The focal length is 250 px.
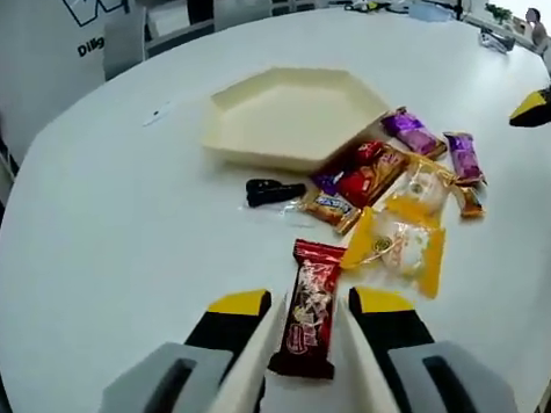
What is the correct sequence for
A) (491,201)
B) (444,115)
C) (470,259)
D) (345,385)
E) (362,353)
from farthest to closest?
1. (444,115)
2. (491,201)
3. (470,259)
4. (345,385)
5. (362,353)

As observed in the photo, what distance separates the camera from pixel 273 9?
180.8 cm

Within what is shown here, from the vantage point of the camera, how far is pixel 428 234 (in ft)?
0.484

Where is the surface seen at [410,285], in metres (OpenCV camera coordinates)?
(0.091, 0.058, 0.145)

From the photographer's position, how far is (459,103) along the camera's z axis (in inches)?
10.73

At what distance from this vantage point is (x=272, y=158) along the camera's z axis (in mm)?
204

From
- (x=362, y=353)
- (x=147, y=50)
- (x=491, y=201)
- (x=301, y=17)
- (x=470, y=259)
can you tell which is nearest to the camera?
(x=362, y=353)

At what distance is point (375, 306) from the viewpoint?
0.271 feet

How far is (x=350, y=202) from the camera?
7.38 inches

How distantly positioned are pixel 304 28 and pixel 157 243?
2.533 feet

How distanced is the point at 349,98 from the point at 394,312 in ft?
0.917

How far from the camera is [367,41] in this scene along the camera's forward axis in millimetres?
495

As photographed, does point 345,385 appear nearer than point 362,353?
No

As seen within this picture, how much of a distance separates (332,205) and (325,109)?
0.153 meters

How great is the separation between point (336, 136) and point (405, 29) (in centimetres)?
75.8

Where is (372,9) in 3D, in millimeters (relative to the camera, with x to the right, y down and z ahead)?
(454, -967, 846)

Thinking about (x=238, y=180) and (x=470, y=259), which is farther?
(x=238, y=180)

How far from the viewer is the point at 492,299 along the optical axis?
11.8cm

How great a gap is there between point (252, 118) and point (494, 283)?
312mm

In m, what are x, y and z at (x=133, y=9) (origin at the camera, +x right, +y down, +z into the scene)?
(-1.122, -1.372, 1.128)

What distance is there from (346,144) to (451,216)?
11.4 cm

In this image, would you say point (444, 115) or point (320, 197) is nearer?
point (320, 197)

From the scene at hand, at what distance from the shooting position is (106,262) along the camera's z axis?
19.5cm
